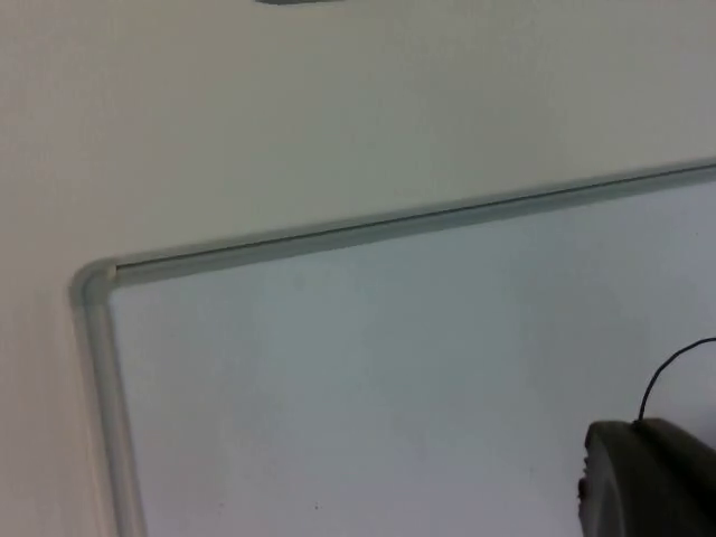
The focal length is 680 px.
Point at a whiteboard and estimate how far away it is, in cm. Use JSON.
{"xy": [404, 377], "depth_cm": 35.8}
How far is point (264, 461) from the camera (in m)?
0.325
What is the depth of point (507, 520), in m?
0.336
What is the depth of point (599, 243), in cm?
42.4
